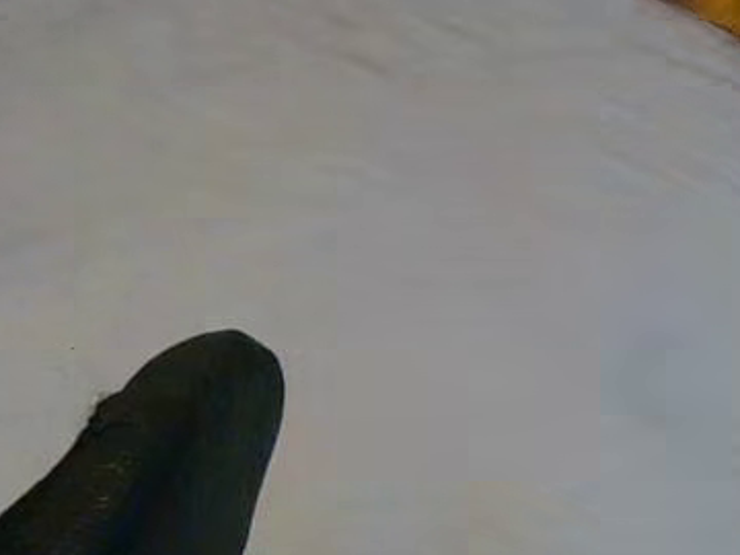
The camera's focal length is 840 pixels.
Is the spot at x=35, y=200 nearer the camera than the spot at x=138, y=488 is? (Y/N)

N.

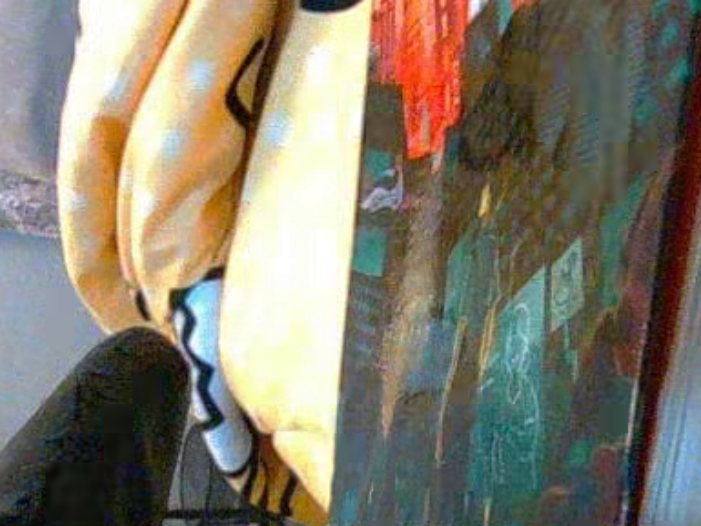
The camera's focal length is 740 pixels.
Is the spot at x=463, y=208 nearer the camera than the spot at x=541, y=208 is? (Y/N)

N.

